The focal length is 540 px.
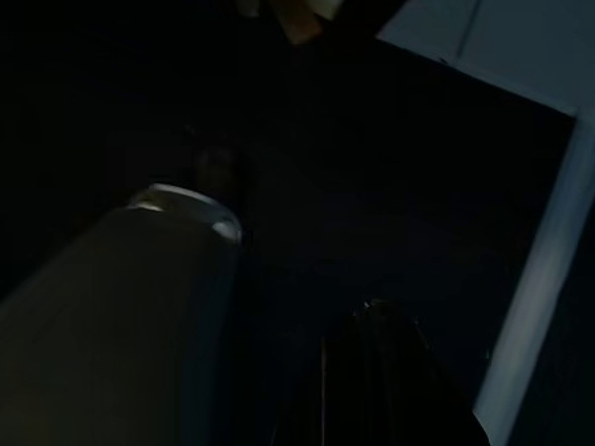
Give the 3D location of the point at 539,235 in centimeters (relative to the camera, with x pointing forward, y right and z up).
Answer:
(63.8, 29.5, -1.5)

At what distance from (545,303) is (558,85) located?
0.872 feet

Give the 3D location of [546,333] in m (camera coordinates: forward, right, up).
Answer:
(0.640, 0.307, -0.136)

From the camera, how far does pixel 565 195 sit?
0.642m

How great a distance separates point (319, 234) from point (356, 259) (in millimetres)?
52

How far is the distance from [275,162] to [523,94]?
0.311 metres

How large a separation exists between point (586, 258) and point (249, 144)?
43.5 cm

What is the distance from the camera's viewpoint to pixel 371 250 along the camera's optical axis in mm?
615

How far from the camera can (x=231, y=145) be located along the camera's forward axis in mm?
593

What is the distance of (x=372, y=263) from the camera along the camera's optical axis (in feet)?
2.021

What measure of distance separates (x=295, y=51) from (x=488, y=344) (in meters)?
0.412

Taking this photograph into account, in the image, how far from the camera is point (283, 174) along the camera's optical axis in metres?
0.603

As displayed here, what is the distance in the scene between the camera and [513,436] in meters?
0.641

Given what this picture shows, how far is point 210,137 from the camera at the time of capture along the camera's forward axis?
0.590 metres

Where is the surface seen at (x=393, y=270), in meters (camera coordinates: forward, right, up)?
(0.619, 0.113, -0.055)

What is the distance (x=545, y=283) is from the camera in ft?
2.096

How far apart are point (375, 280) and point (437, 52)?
27.6cm

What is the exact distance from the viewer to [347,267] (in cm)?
61.3
